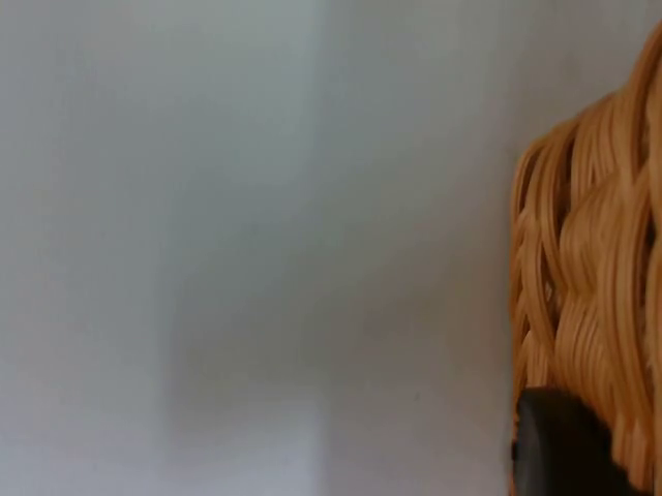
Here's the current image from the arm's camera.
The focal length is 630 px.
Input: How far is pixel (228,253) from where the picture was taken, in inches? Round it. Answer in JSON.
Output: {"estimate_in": 5}
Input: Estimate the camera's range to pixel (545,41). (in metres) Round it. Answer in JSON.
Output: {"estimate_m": 0.15}
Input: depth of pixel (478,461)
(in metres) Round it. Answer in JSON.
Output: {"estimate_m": 0.16}
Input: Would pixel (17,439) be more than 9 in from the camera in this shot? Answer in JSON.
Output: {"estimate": false}
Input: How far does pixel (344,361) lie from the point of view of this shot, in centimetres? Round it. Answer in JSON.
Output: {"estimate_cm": 14}
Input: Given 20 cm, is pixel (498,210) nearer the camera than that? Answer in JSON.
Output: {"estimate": true}
